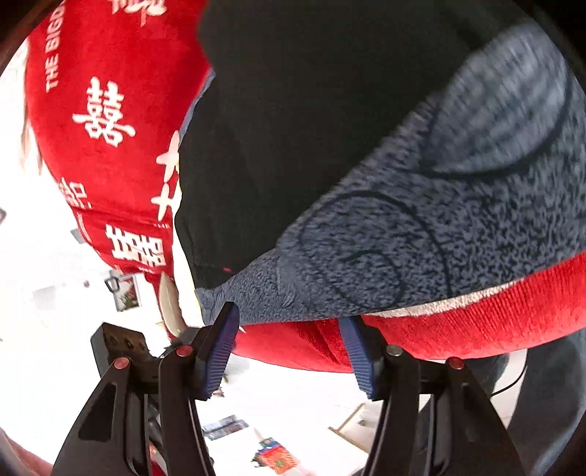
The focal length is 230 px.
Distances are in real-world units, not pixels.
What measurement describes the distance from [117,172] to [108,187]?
4.25 inches

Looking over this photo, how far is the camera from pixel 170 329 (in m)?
1.172

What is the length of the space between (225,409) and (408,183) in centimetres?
400.3

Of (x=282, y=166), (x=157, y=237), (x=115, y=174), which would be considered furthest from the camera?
(x=157, y=237)

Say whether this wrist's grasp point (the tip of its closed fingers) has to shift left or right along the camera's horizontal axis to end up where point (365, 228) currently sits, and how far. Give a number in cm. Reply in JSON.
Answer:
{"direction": "right", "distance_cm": 2.9}

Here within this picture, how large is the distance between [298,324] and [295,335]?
0.70 inches

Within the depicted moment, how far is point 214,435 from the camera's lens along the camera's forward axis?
96.86 inches

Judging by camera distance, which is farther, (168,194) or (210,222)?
(168,194)

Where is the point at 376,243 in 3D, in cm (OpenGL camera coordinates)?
(3.5, 0.3, -8.4)

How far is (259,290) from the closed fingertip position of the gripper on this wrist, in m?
0.032

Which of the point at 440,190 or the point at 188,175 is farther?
the point at 188,175

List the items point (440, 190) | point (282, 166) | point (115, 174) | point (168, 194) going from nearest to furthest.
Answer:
point (440, 190) < point (282, 166) < point (115, 174) < point (168, 194)

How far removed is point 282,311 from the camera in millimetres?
137

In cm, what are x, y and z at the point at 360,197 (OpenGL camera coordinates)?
(2.8, 2.1, -8.4)

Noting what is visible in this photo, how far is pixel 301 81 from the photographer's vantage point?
0.096 metres

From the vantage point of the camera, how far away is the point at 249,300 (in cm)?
16.6

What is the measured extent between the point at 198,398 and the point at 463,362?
96 mm

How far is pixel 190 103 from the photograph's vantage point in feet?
1.261

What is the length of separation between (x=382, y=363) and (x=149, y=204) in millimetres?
833

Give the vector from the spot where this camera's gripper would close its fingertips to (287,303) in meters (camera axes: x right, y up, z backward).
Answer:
(-0.001, 0.006, 0.001)

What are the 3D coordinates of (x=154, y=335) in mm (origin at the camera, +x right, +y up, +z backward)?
(-2174, -1382, -3017)

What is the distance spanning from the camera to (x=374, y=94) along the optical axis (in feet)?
0.227

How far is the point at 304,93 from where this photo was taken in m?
0.097

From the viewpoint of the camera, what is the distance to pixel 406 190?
0.228 ft

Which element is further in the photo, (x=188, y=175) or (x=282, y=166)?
(x=188, y=175)

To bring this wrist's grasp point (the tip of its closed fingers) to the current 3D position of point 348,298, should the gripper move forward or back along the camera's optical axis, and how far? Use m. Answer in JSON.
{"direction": "back", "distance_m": 0.032}

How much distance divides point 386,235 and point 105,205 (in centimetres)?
94.1
